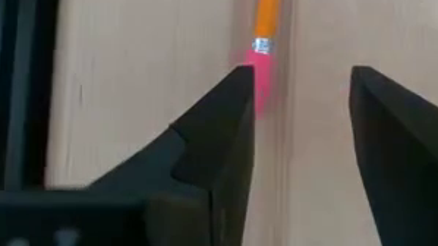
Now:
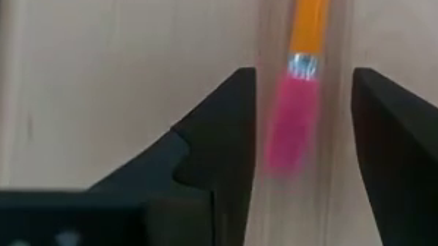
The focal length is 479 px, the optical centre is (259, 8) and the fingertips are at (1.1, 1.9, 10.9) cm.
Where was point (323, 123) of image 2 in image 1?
[278, 87]
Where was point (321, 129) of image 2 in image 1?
[276, 91]
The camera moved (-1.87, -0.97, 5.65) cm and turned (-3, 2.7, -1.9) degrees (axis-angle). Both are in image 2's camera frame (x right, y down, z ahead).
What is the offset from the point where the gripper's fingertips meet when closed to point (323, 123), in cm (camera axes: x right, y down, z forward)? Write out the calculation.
Match in image 1: (278, 87)
Lens distortion: small
With the camera's turn undone = (278, 87) rotated by (3, -2.7, 1.9) degrees = (253, 62)
Disparity in x = 253 - 323 = -70 px
Pixels from centre = 253 - 259 = -6 px
Depth = (focal length * move right - pixels from centre * move ahead) / disparity = (479 * (-1.87) - (-6) * 5.65) / (-70) = (-895.73 - (-33.9)) / (-70) = -861.83 / (-70) = 12.3 cm
Right of the camera = (x - centre x) * depth / focal length = (323 - 259) * 12.3 / 479 = 1.6 cm
Down from the camera = (y - centre y) * depth / focal length = (123 - 8) * 12.3 / 479 = 3.0 cm
From the fingertips = (right, down, depth) - fingertips = (1.6, 3.0, 12.3) - (1.1, 1.9, 10.9) = (0.5, 1.1, 1.4) cm
Is that point where the fingertips would close? maybe
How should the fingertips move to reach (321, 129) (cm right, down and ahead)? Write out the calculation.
Match in image 1: (276, 91)
Lens distortion: small
With the camera's turn undone = (276, 91) rotated by (3, -2.7, 1.9) degrees = (251, 65)
Disparity in x = 251 - 321 = -70 px
Pixels from centre = 251 - 259 = -8 px
Depth = (focal length * move right - pixels from centre * move ahead) / disparity = (479 * (-1.87) - (-8) * 5.65) / (-70) = (-895.73 - (-45.2)) / (-70) = -850.53 / (-70) = 12.2 cm
Right of the camera = (x - centre x) * depth / focal length = (321 - 259) * 12.2 / 479 = 1.6 cm
Down from the camera = (y - centre y) * depth / focal length = (129 - 8) * 12.2 / 479 = 3.1 cm
From the fingertips = (right, down, depth) - fingertips = (1.6, 3.1, 12.2) - (1.1, 1.9, 10.9) = (0.5, 1.2, 1.3) cm
Is that point where the fingertips would close? maybe
